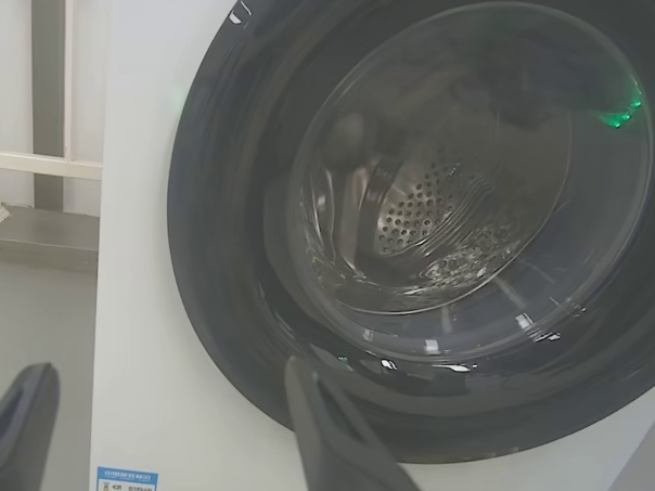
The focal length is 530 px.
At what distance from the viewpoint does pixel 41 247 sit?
116.4 cm

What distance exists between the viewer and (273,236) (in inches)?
18.55

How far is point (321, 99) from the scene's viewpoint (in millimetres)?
436

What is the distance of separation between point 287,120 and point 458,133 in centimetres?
16.0

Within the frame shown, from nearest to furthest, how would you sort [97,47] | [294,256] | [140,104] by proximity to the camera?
[140,104]
[294,256]
[97,47]

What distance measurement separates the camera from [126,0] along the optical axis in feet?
1.229

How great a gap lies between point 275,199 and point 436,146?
0.491 ft

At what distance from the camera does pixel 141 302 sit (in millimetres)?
454

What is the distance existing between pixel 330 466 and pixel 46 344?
0.998 m

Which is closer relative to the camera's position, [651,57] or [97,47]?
[651,57]

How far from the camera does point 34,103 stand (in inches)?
48.17

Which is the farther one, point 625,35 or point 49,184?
point 49,184

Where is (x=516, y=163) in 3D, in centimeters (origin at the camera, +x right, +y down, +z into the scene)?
(16.0, -6.9, 53.2)

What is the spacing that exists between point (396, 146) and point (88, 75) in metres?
1.023

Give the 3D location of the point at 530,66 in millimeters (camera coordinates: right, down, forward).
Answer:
(152, -136, 479)

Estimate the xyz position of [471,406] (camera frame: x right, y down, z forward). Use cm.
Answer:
(13.4, 15.5, 53.5)

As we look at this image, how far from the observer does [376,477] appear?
0.075m

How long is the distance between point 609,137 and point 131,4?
396mm

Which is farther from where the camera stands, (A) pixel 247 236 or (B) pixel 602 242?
(B) pixel 602 242

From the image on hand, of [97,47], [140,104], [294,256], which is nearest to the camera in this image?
[140,104]

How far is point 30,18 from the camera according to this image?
1.158 meters

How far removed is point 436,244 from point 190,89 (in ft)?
0.935

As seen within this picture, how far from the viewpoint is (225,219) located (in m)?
0.425
